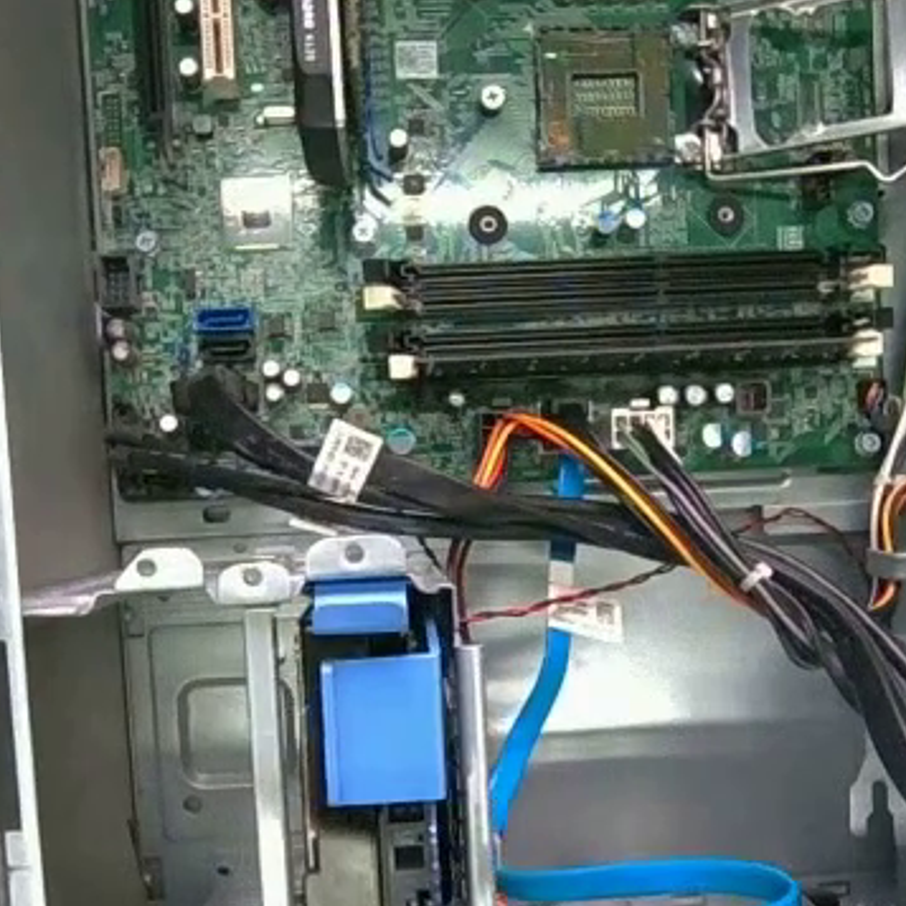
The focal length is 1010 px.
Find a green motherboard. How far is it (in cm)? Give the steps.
Pixel: (518, 199)
Opposite edges: (97, 209), (879, 209)
Apparent span = 879 - 97 = 782 px
Physical span ≈ 24.3 cm
Depth = focal length * physical span / apparent span = 1010 * 24.3 / 782 = 31.4 cm
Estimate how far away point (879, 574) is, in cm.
30.4
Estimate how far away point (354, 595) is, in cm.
17.7
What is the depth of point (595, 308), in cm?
30.8
